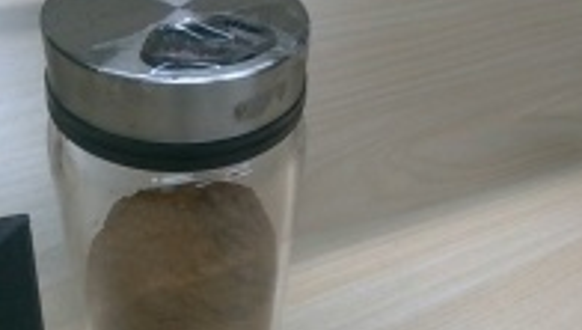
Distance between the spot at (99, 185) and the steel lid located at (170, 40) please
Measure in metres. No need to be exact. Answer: approx 0.03 metres
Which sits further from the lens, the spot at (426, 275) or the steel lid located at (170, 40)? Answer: The spot at (426, 275) is further away.
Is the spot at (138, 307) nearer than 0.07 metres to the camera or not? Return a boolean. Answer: False
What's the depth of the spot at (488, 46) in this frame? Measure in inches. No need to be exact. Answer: It's roughly 14 inches from the lens.
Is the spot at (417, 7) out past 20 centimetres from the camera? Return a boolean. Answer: True
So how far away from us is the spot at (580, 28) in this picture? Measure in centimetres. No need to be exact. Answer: I'd estimate 39 centimetres.
